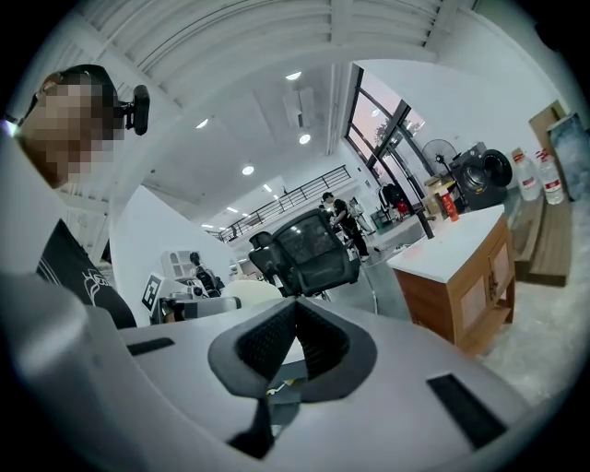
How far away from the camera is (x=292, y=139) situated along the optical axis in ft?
18.87

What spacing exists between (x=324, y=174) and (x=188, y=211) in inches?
303.73

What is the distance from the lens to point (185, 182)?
5.25 meters

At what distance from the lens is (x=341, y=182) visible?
257.80 inches

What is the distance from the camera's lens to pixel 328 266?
106.9cm

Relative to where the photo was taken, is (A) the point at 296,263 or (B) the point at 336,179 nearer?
(A) the point at 296,263

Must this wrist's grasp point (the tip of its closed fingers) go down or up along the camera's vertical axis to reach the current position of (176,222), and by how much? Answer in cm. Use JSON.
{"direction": "up", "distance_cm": 26.9}

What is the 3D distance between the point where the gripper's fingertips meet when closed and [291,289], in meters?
1.55

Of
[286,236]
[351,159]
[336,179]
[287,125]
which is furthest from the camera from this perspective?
[336,179]

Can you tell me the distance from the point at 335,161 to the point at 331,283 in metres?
7.21

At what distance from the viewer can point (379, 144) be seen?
3886 millimetres

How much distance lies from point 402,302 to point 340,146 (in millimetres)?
6978

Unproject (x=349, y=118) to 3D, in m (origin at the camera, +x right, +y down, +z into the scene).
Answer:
(2.013, -4.525, 4.519)

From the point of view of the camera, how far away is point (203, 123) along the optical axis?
3.48 metres

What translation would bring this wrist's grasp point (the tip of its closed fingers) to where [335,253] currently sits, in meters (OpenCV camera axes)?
(0.276, 0.122, 0.926)

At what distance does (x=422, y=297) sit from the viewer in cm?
47.6

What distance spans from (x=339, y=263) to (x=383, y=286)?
0.83 meters

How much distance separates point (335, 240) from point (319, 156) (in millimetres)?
7172

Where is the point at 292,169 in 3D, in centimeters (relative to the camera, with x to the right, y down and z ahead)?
(-37.1, -328.4, 703.4)

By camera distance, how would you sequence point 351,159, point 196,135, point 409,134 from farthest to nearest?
point 351,159 > point 196,135 > point 409,134

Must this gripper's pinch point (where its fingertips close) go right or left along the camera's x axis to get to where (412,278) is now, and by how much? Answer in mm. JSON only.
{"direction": "right", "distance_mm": 540}

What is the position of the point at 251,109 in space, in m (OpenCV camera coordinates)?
(-1.708, -4.291, 3.829)

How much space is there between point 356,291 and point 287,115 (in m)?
6.14

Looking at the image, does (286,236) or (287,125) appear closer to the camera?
(286,236)

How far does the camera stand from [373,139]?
407.4 cm

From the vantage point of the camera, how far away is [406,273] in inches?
22.75
